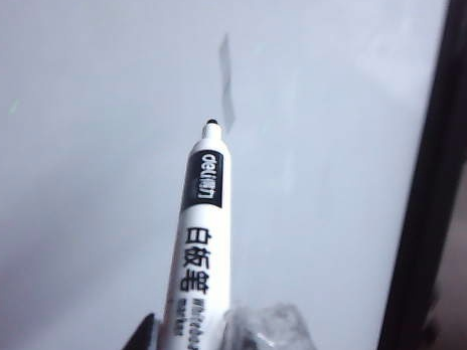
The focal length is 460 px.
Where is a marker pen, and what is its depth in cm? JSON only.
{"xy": [191, 328], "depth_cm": 8.8}
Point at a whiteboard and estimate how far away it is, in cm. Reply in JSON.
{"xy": [70, 25], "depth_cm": 40.3}
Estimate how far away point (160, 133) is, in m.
0.431
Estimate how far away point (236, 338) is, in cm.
8.6
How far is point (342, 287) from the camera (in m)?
0.473
